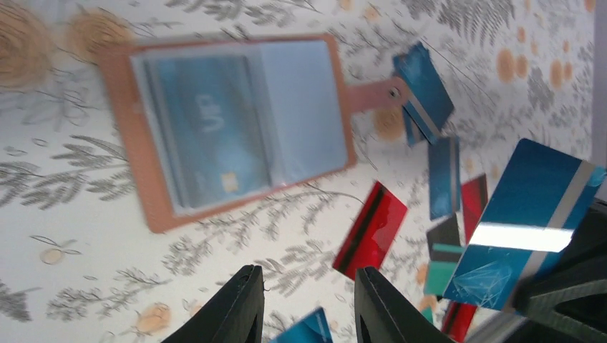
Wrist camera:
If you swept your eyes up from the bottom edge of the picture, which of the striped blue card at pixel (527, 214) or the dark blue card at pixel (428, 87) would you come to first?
the striped blue card

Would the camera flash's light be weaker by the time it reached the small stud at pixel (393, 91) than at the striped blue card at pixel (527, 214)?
yes

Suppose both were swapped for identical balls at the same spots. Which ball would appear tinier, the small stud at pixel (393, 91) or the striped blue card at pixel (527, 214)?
the small stud

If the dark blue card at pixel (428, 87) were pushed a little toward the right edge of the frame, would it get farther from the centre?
yes

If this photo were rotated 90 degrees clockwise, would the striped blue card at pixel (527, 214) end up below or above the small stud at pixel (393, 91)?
below

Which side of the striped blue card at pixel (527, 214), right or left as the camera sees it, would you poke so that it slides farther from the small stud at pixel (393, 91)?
left

